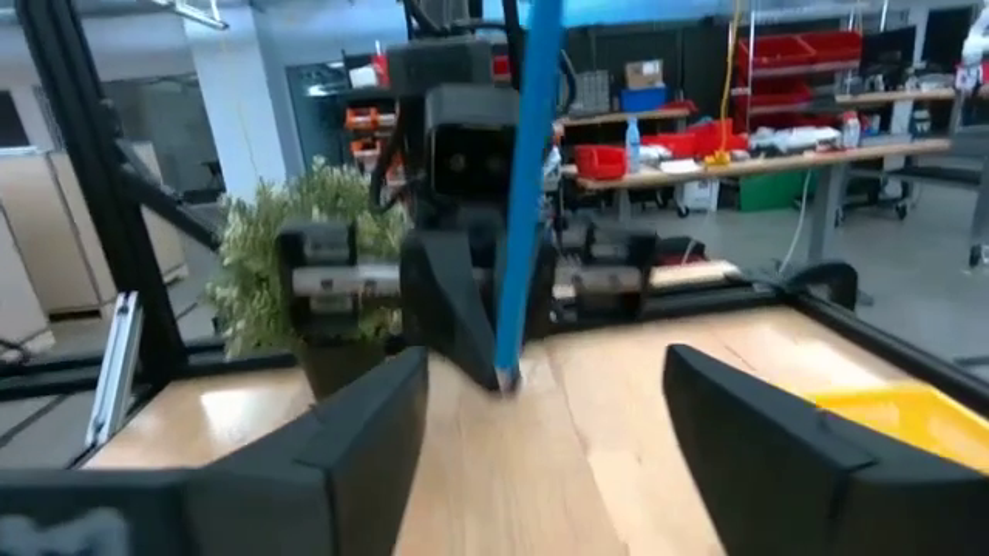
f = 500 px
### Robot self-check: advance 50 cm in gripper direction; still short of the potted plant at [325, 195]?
no

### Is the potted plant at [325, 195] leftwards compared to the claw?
yes

